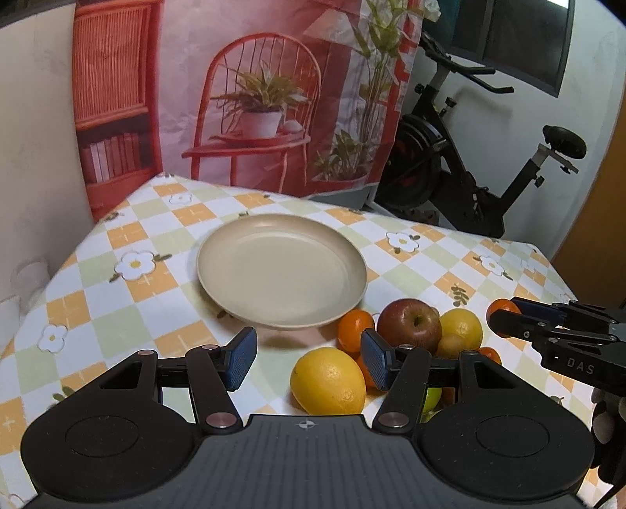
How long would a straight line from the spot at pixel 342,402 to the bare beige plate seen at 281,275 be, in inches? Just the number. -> 7.2
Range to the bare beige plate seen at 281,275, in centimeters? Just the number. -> 34.8
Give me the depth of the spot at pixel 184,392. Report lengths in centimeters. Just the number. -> 21.7
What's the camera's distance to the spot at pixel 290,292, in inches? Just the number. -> 13.0
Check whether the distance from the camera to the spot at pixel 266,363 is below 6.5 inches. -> no
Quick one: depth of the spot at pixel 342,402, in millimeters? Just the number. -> 197
